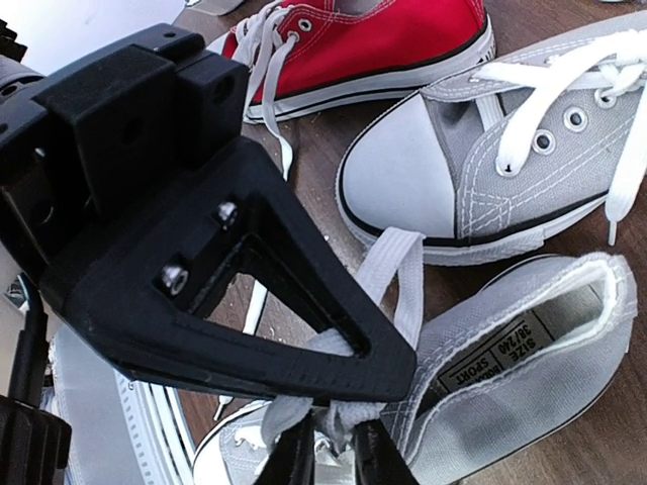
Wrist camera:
If x-coordinates increased from the right edge toward the left edge, would the grey sneaker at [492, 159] have a lower x-coordinate than the red shoe? yes
If I put my fingers on the left side of the red shoe, from the camera's view, are they between the red shoe and the grey sneaker? no
If y increases upward from the bottom of the image, is the y of the red shoe minus the y of the grey sneaker positive or negative? positive
